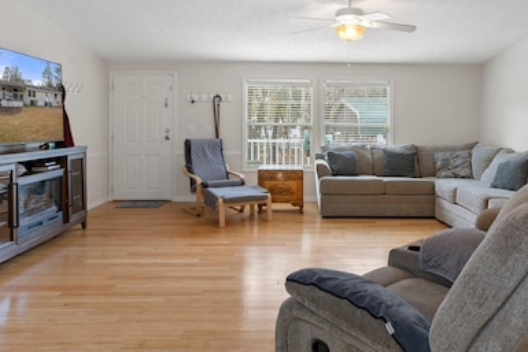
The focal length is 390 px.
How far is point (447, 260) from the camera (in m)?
1.84
